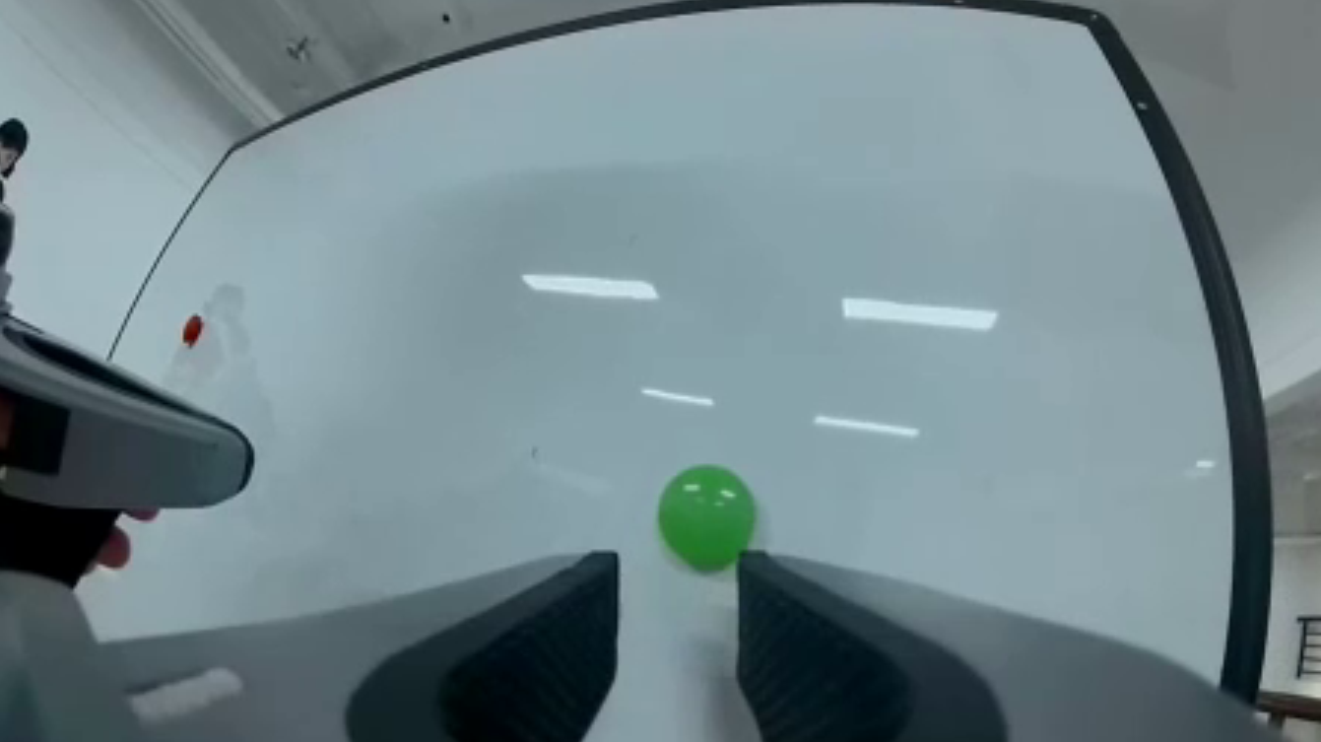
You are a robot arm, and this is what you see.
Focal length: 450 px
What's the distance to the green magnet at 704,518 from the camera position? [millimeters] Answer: 128 millimeters
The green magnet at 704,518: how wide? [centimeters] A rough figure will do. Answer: 3 centimeters
